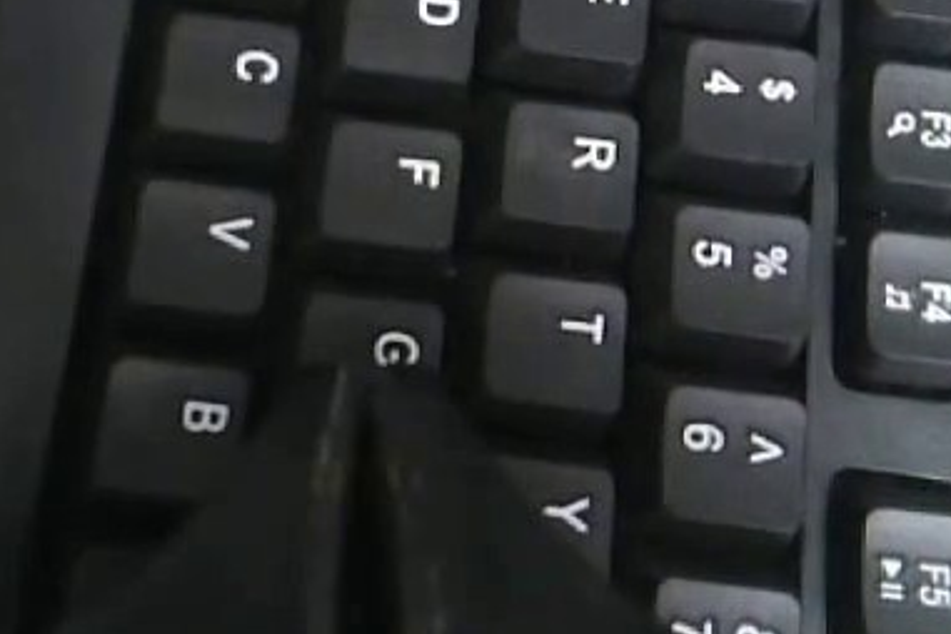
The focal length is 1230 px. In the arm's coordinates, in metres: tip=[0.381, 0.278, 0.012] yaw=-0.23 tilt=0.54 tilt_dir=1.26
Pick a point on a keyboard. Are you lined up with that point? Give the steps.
Keyboard: at (537, 13)
Spot straight below the gripper: (359, 517)
Error right in the image ≈ 0.019 m
Error up in the image ≈ 0.054 m
Image right, in the arm's axes = (cos(yaw), sin(yaw)) = (cos(-0.23), sin(-0.23)) = (0.974, -0.228)
Image up, in the arm's axes = (-sin(yaw), cos(yaw)) = (0.228, 0.974)
Move = error right · image right + error up · image up = 0.019 · (0.974, -0.228) + 0.054 · (0.228, 0.974) = (0.031, 0.048) m
Target = tip + move = (0.381, 0.278) + (0.031, 0.048) = (0.412, 0.326) m
Length of the move = √(0.031² + 0.048²) = 0.057 m
Lined up (within 0.02 m)? 0.057 ≥ 0.02, so no
